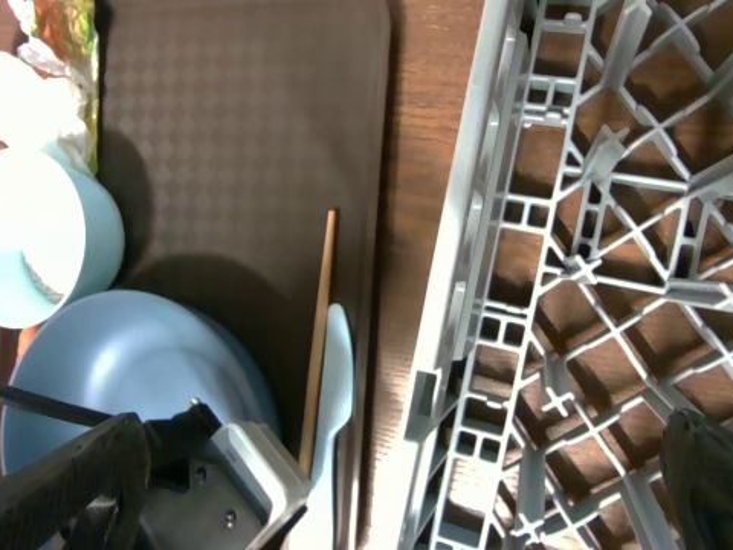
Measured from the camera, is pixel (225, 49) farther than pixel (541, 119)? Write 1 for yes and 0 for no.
1
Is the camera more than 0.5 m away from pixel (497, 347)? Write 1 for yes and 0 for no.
0
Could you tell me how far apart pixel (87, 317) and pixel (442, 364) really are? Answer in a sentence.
From pixel (87, 317) to pixel (442, 364) it is 0.240 m.
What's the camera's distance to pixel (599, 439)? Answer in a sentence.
The distance from the camera to pixel (599, 439) is 0.245 m.
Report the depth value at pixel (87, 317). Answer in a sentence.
The estimated depth of pixel (87, 317) from the camera is 0.330 m.
